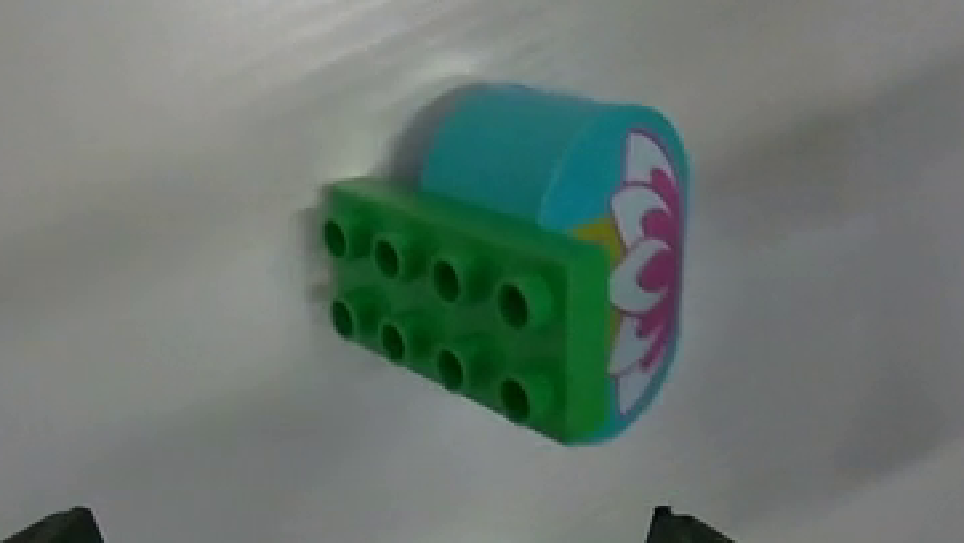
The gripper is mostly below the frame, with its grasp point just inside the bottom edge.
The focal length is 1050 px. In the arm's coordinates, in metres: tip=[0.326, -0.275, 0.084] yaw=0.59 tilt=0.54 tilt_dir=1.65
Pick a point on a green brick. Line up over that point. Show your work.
Green brick: at (488, 304)
Where the gripper would land: (282, 362)
Offset right in the picture ≈ 0.028 m
Offset up in the picture ≈ 0.024 m
Picture right, in the arm's axes = (cos(yaw), sin(yaw)) = (cos(0.59), sin(0.59)) = (0.831, 0.556)
Picture up, in the arm's axes = (-sin(yaw), cos(yaw)) = (-0.556, 0.831)
Move = offset right * picture right + offset up * picture up = 0.028 * (0.831, 0.556) + 0.024 * (-0.556, 0.831) = (0.010, 0.036) m
New position = tip + move = (0.326, -0.275) + (0.010, 0.036) = (0.336, -0.239) m
Distance to move = sqrt(0.010^2 + 0.036^2) = 0.037 m
Lined up before the move (within 0.02 m)? 0.037 >= 0.02, so no
